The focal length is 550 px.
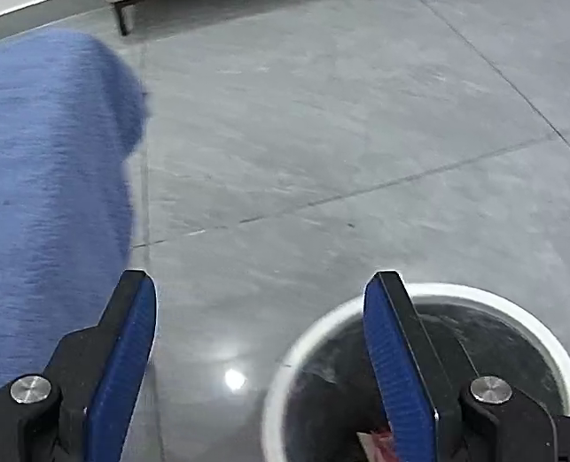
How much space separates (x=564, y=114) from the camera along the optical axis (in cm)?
98.9

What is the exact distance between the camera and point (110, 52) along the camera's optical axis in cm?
49.0

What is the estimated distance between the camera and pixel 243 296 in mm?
815

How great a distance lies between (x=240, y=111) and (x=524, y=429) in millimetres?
1114

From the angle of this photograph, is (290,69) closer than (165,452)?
No

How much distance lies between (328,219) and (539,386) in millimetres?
529

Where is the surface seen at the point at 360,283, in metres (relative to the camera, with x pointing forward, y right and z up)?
(0.798, 0.110, -0.079)

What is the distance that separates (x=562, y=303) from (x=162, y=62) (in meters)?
1.103

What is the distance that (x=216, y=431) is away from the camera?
67.0 centimetres

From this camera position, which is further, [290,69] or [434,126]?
[290,69]

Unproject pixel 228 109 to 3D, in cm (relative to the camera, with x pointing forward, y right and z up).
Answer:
(115.4, -12.2, 26.1)

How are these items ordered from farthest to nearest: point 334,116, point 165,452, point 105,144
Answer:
point 334,116 → point 165,452 → point 105,144

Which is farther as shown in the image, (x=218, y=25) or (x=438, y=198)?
(x=218, y=25)

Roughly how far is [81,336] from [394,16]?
1428 millimetres

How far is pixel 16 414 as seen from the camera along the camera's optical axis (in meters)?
0.072

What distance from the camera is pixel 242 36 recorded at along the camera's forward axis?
1379 millimetres

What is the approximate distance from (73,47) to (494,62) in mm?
1001

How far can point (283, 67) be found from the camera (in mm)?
1241

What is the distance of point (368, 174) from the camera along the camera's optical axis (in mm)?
955

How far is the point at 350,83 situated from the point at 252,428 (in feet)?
2.555

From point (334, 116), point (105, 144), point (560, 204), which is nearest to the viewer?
point (105, 144)

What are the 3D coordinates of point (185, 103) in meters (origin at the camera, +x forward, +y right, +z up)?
(1.199, -0.224, 0.287)

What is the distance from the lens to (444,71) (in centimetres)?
114.4
